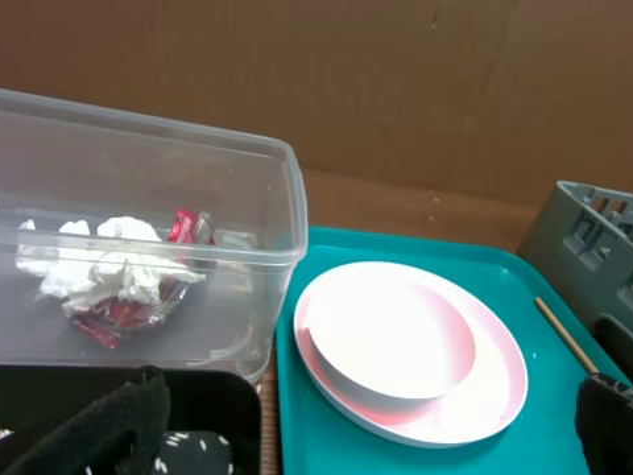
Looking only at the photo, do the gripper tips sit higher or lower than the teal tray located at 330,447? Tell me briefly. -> The gripper tips are higher in the photo.
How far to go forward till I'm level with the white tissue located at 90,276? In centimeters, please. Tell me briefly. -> About 11.7 cm along the axis.
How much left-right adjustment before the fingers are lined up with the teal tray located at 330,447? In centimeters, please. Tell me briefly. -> 2.6 cm to the left, more or less.
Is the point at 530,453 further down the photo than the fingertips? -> Yes.
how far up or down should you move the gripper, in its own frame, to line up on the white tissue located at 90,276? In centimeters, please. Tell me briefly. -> The gripper should go 4.1 cm down.
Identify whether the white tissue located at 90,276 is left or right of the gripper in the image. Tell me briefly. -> From what I can see, left.
